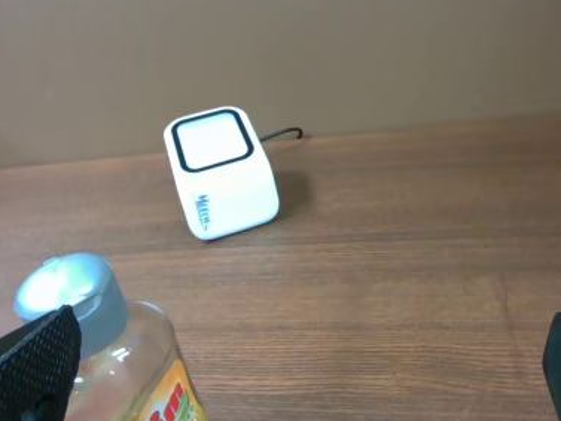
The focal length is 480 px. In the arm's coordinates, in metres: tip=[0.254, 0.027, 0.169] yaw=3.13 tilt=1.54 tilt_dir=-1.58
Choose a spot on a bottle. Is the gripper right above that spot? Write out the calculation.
Bottle: at (116, 353)
Spot straight below the gripper: below the picture
Gap right in the picture ≈ -0.077 m
Gap up in the picture ≈ 0.051 m
Picture right, in the arm's axes = (cos(yaw), sin(yaw)) = (cos(3.13), sin(3.13)) = (-1.000, 0.012)
Picture up, in the arm's axes = (-sin(yaw), cos(yaw)) = (-0.012, -1.000)
Move = gap right × picture right + gap up × picture up = -0.077 × (-1.000, 0.012) + 0.051 × (-0.012, -1.000) = (0.076, -0.052) m
Target = tip + move = (0.254, 0.027) + (0.076, -0.052) = (0.330, -0.025) m
Distance to move = √(0.076² + (-0.052)²) = 0.092 m
Lined up (within 0.02 m)? 0.092 ≥ 0.02, so no
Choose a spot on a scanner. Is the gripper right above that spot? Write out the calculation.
Scanner: at (222, 174)
Spot straight below the gripper: below the picture
Gap right in the picture ≈ -0.105 m
Gap up in the picture ≈ 0.327 m
Picture right, in the arm's axes = (cos(yaw), sin(yaw)) = (cos(3.13), sin(3.13)) = (-1.000, 0.012)
Picture up, in the arm's axes = (-sin(yaw), cos(yaw)) = (-0.012, -1.000)
Move = gap right × picture right + gap up × picture up = -0.105 × (-1.000, 0.012) + 0.327 × (-0.012, -1.000) = (0.101, -0.328) m
Target = tip + move = (0.254, 0.027) + (0.101, -0.328) = (0.355, -0.301) m
Distance to move = √(0.101² + (-0.328)²) = 0.343 m
Lined up (within 0.02 m)? 0.343 ≥ 0.02, so no
